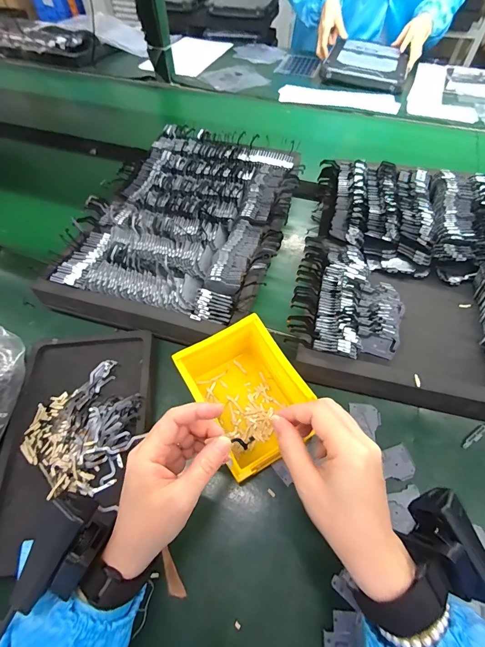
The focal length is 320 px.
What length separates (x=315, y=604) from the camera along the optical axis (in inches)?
11.35

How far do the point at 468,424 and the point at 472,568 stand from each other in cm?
17.9

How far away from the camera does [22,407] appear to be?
37.5 cm

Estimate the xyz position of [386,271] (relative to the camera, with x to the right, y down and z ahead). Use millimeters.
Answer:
(205, -74, 463)

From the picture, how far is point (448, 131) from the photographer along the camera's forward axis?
67.0cm

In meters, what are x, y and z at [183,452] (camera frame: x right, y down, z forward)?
(-0.050, 0.109, 0.273)

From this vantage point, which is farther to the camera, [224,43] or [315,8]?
[224,43]

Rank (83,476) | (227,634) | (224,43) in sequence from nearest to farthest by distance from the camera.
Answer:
(227,634)
(83,476)
(224,43)

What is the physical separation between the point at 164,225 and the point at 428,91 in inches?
29.77

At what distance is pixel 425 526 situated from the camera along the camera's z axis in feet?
0.775

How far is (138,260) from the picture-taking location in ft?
1.478

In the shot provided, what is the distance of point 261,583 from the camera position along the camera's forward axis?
0.302 m

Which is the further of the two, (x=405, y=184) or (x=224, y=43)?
(x=224, y=43)

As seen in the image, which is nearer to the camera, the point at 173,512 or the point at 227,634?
the point at 173,512

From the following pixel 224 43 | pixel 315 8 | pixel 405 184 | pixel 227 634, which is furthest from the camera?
pixel 224 43

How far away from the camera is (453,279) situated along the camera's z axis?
1.494 ft

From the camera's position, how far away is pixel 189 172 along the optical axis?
1.816ft

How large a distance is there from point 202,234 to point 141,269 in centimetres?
10.4

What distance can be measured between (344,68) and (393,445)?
2.857 ft

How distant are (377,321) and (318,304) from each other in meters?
0.072

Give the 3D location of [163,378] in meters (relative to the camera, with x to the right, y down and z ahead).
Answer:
(-0.104, 0.072, 0.424)

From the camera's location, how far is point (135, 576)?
0.759ft

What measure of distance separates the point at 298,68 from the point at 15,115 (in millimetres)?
1142
